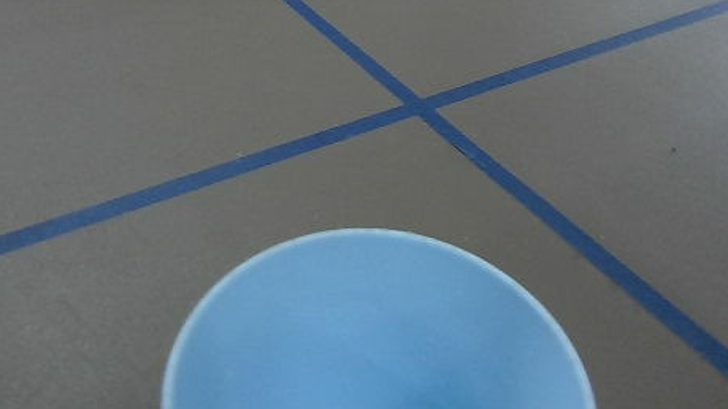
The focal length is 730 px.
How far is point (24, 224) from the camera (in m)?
0.284
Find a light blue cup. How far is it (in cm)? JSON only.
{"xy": [359, 357], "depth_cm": 17.5}
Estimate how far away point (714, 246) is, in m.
0.288
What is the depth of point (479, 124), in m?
0.352
